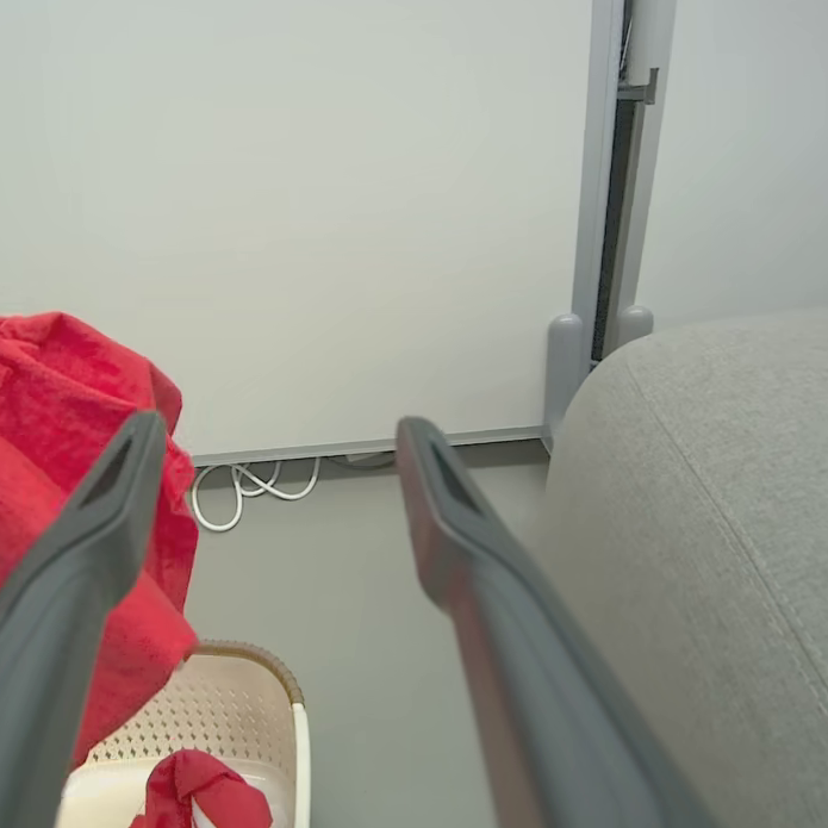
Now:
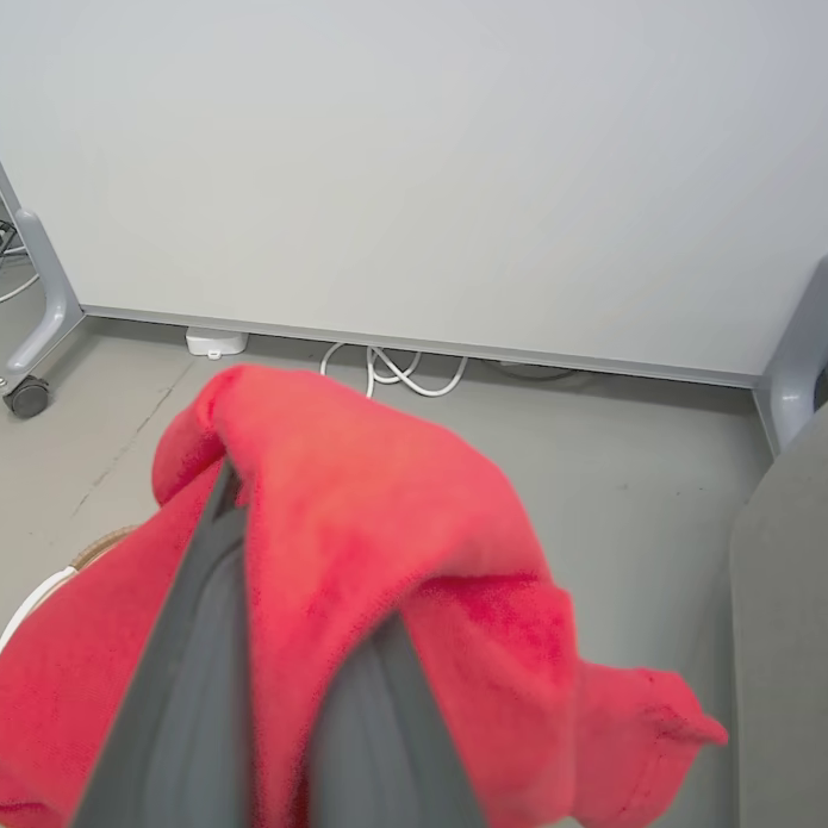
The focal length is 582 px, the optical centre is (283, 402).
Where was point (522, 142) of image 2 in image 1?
[313, 275]
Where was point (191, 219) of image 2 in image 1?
hidden
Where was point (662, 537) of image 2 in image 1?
hidden
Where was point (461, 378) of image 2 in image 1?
[317, 478]
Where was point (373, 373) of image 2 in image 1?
[240, 490]
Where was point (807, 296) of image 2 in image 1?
[549, 355]
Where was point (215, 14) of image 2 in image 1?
[51, 207]
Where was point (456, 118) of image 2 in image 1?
[260, 264]
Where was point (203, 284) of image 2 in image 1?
hidden
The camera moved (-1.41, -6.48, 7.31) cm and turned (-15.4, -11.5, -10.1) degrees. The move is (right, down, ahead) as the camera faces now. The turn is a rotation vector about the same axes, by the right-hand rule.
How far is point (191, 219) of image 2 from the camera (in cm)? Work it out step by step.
In image 1: hidden, so can't triangulate
Estimated depth: about 74.2 cm
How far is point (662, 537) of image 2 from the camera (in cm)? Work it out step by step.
In image 1: hidden, so can't triangulate
Estimated depth: about 59.4 cm
